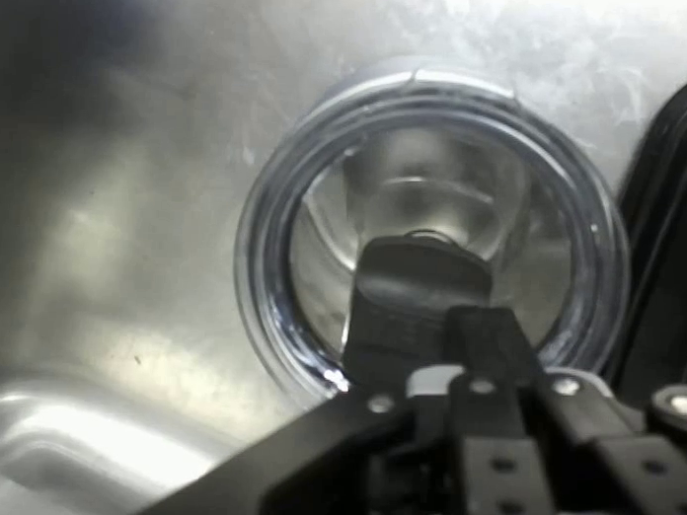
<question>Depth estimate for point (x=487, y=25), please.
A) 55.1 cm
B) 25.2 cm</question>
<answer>B)</answer>
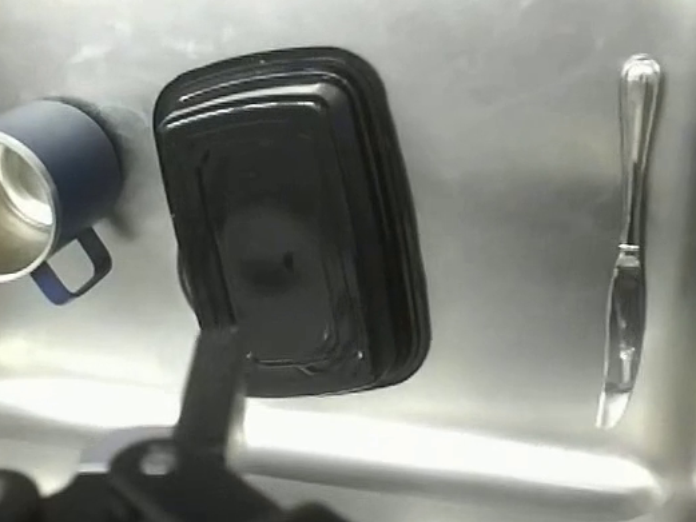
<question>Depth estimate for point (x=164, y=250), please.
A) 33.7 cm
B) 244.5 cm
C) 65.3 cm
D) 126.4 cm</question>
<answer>C)</answer>
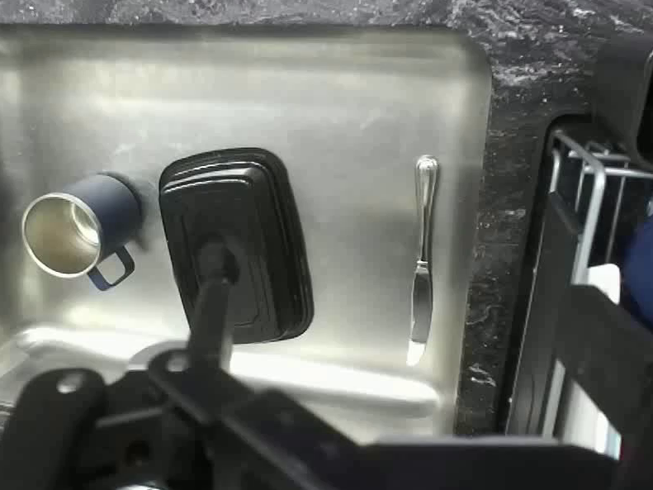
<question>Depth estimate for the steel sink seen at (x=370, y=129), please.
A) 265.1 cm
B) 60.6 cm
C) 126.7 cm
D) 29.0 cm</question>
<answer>B)</answer>
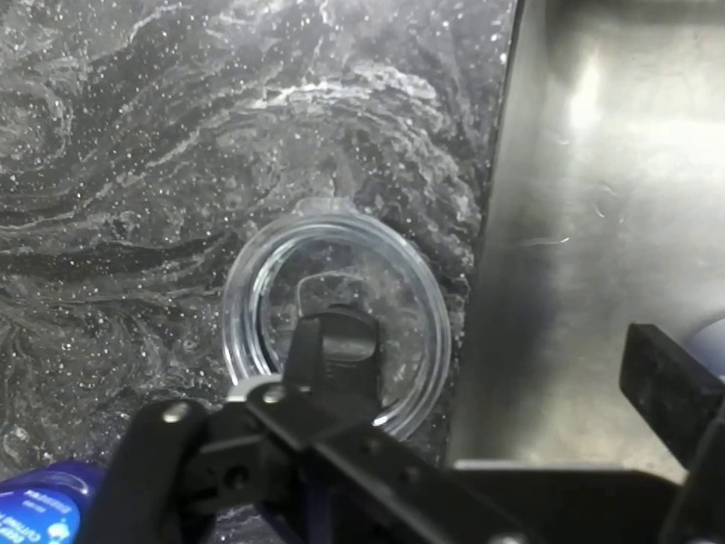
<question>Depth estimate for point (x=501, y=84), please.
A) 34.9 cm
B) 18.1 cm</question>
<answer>B)</answer>
